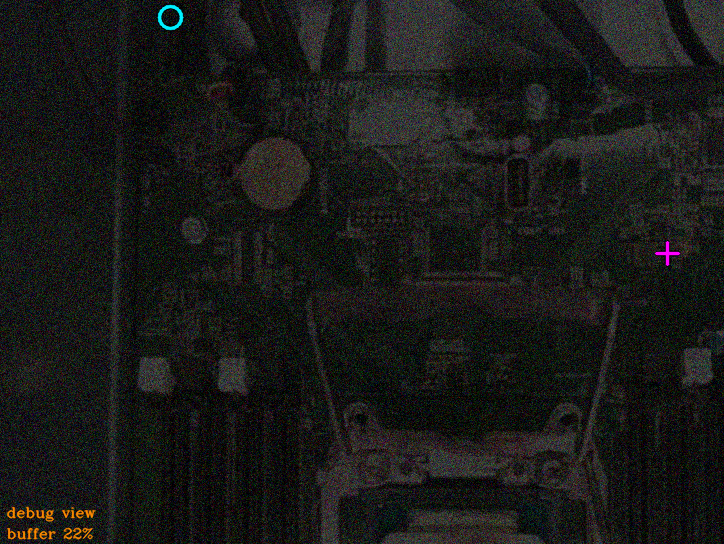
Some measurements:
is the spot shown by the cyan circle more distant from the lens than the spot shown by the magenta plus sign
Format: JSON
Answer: {"answer": true}
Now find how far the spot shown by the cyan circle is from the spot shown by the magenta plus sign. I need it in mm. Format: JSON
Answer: {"answer_mm": 162}
